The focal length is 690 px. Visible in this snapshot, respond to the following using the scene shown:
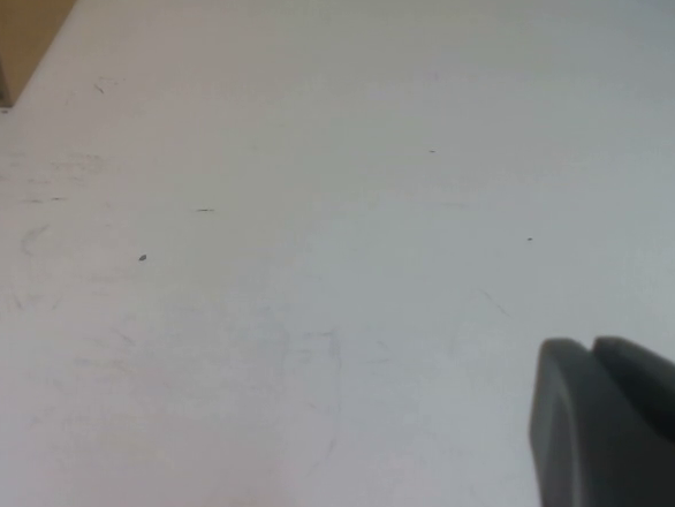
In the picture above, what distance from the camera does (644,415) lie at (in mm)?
81

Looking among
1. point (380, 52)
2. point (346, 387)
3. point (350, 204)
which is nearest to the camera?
point (346, 387)

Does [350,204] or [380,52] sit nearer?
[350,204]

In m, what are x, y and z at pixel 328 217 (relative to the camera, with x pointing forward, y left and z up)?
(0.377, 0.005, 0.020)

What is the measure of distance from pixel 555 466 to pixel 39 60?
49.5 cm

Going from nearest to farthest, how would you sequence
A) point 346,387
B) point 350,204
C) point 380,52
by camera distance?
point 346,387, point 350,204, point 380,52

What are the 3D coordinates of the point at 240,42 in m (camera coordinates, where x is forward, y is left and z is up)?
(0.542, 0.076, 0.165)

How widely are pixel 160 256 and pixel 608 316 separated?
0.217m

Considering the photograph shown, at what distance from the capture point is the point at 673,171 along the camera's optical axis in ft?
1.391

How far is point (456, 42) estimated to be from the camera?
0.556 m

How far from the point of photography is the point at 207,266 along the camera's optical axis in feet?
1.122

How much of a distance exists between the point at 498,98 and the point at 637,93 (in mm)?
100

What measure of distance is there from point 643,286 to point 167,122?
0.965 feet

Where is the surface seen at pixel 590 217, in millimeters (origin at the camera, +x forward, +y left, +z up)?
(386, -138, 20)

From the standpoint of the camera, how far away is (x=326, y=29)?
56.7 cm

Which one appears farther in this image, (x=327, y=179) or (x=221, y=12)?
(x=221, y=12)

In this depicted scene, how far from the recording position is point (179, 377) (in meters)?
0.289

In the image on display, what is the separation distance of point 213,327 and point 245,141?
160mm

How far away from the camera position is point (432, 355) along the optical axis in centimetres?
30.5

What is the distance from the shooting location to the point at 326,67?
1.690ft

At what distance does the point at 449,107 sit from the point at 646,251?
169 millimetres

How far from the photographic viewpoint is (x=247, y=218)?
14.71 inches

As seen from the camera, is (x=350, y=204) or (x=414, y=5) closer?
(x=350, y=204)
